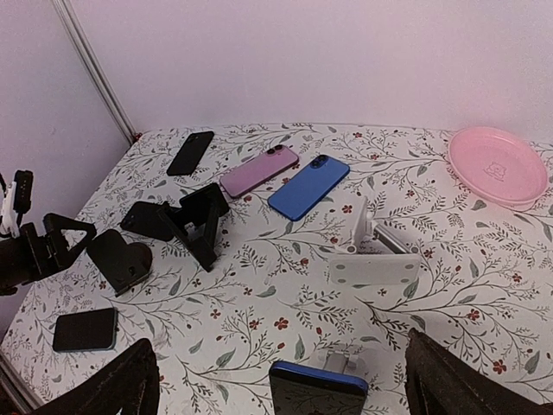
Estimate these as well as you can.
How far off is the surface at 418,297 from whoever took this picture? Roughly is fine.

roughly 33 cm

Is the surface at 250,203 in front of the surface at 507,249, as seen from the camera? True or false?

false

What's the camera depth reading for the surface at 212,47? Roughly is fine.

roughly 55 cm

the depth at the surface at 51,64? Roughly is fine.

roughly 53 cm

